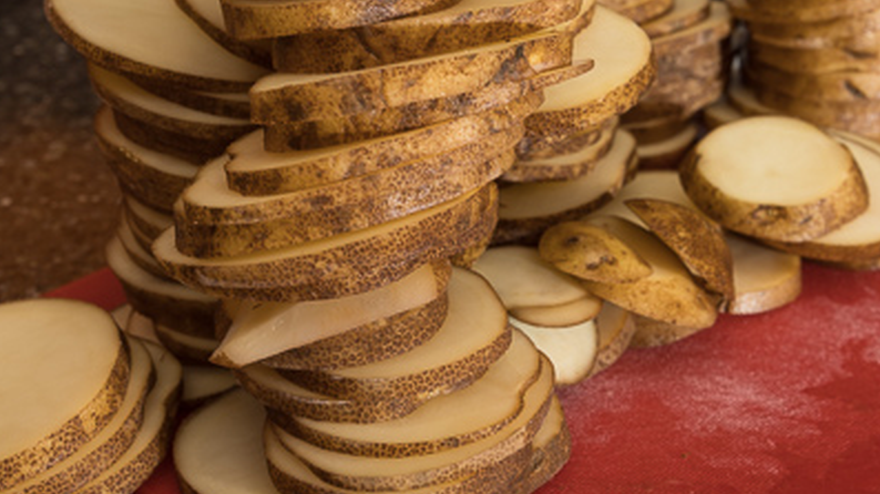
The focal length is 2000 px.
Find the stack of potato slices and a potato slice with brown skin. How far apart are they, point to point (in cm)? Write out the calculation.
Stack of potato slices: at (362, 178), depth: about 47.8 cm
Potato slice with brown skin: at (340, 255), depth: about 47.9 cm
Offset in the image plane: about 1.9 cm
Depth offset = 47.9 - 47.8 = 0.1 cm
Total distance = sqrt(offset in the image plane^2 + depth offset^2) = sqrt(1.9^2 + 0.1^2) = 1.9 cm
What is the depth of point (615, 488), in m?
0.531
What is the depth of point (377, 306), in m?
0.496
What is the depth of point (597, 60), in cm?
56.3
